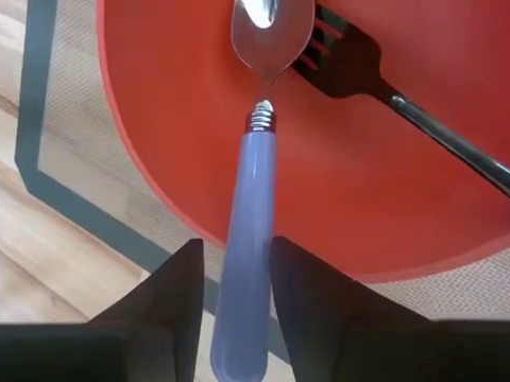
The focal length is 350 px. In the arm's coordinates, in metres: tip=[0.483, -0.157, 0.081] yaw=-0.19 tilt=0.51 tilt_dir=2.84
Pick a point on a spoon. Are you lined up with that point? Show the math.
Spoon: at (249, 212)
Where the gripper would land: (239, 251)
Error right in the picture ≈ 0.001 m
Error up in the picture ≈ 0.014 m
Picture right, in the arm's axes = (cos(yaw), sin(yaw)) = (cos(-0.19), sin(-0.19)) = (0.982, -0.189)
Picture up, in the arm's axes = (-sin(yaw), cos(yaw)) = (0.189, 0.982)
Move = error right * picture right + error up * picture up = 0.001 * (0.982, -0.189) + 0.014 * (0.189, 0.982) = (0.004, 0.014) m
Goal = tip + move = (0.483, -0.157) + (0.004, 0.014) = (0.487, -0.143) m
Length of the move = sqrt(0.004^2 + 0.014^2) = 0.015 m
Lined up (within 0.02 m)? 0.015 < 0.02, so yes
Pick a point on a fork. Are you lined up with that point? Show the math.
Fork: at (422, 111)
Where the gripper would land: (239, 251)
Error right in the picture ≈ 0.044 m
Error up in the picture ≈ 0.043 m
Picture right, in the arm's axes = (cos(yaw), sin(yaw)) = (cos(-0.19), sin(-0.19)) = (0.982, -0.189)
Picture up, in the arm's axes = (-sin(yaw), cos(yaw)) = (0.189, 0.982)
Move = error right * picture right + error up * picture up = 0.044 * (0.982, -0.189) + 0.043 * (0.189, 0.982) = (0.051, 0.034) m
Goal = tip + move = (0.483, -0.157) + (0.051, 0.034) = (0.534, -0.123) m
Length of the move = sqrt(0.051^2 + 0.034^2) = 0.061 m
Lined up (within 0.02 m)? 0.061 >= 0.02, so no
